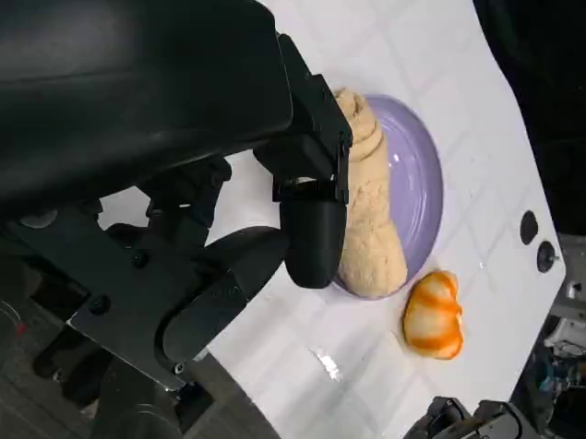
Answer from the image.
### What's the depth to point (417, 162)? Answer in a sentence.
The camera is 39.4 cm from point (417, 162).

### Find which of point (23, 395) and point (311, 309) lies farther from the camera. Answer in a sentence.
Point (23, 395) is farther.

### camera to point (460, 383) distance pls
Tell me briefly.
Depth: 48.5 cm.

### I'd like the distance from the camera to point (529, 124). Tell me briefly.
Around 76.7 cm.

